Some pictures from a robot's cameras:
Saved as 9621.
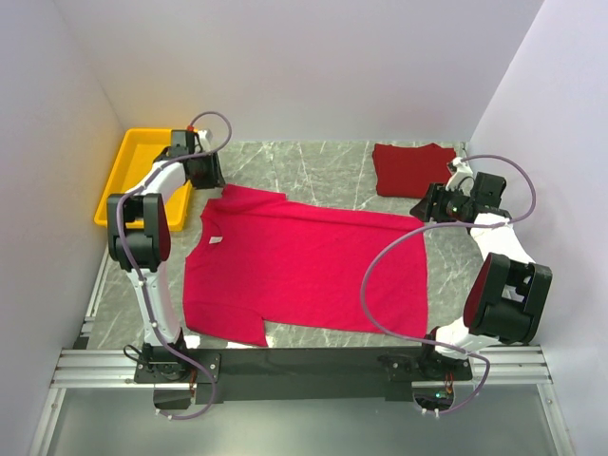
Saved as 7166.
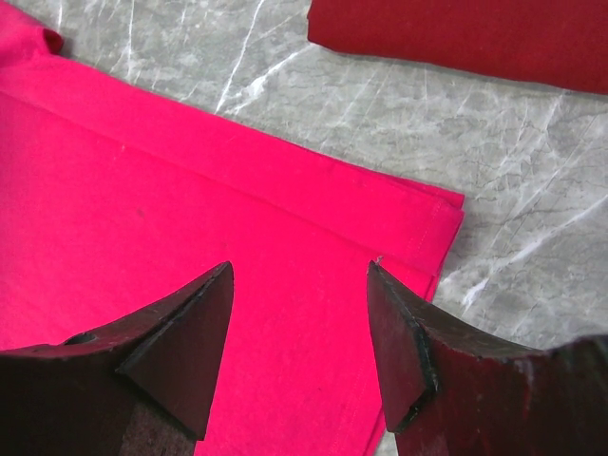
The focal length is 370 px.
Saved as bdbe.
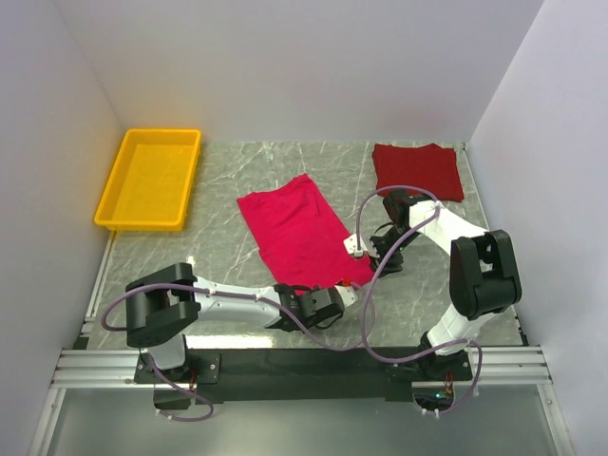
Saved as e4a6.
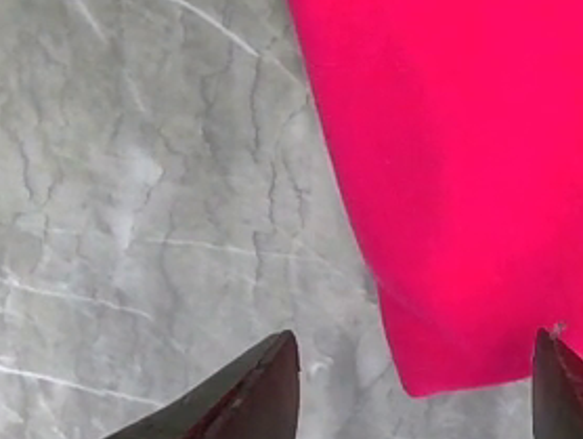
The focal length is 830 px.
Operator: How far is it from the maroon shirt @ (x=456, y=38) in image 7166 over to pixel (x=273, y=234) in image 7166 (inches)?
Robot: 7 inches.
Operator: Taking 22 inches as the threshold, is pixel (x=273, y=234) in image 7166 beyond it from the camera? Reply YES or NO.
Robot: NO.
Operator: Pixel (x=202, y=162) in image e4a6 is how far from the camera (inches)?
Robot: 7 inches.
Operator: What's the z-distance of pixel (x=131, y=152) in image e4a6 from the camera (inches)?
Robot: 7 inches.
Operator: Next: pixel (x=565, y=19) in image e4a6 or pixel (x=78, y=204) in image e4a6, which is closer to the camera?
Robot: Pixel (x=565, y=19) in image e4a6.
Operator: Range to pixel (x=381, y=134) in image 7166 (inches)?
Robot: 10 inches.
